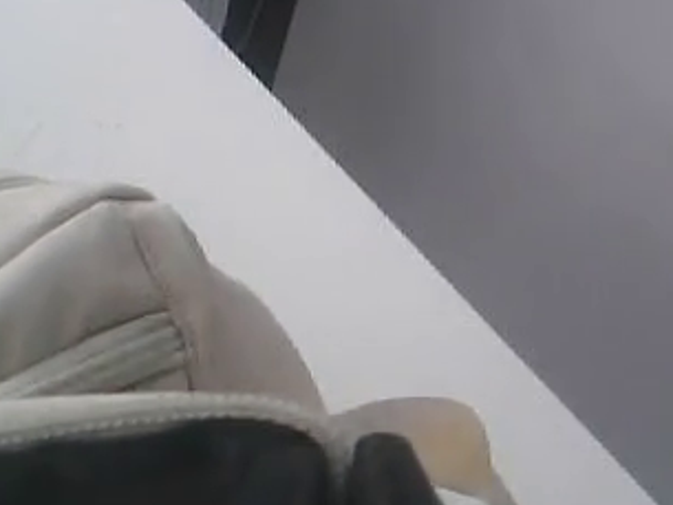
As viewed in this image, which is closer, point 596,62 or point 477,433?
point 477,433

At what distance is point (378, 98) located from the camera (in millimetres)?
1140

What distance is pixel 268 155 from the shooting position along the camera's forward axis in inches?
23.44

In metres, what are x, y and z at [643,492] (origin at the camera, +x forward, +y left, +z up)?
(0.497, -0.139, -0.109)

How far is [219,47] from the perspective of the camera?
2.134 feet

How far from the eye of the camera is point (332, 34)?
117.1 cm

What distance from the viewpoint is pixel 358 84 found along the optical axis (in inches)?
45.67

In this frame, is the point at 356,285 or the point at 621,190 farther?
the point at 621,190

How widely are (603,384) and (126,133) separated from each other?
0.58m

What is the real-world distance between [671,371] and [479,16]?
1.169ft

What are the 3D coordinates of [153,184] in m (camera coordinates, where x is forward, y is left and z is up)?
(0.559, 0.094, 0.035)

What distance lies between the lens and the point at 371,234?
57.1cm

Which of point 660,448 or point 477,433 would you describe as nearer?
point 477,433

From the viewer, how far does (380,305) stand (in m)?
0.54

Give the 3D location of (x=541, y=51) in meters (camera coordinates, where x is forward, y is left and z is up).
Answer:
(0.939, -0.178, 0.174)

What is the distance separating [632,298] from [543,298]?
0.352 feet

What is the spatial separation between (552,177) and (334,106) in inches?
12.68

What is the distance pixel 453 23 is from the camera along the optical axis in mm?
1015

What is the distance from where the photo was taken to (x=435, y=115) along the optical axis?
1075 millimetres

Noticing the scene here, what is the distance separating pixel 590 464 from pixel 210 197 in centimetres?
22.9

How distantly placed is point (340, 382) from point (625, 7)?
0.49 meters
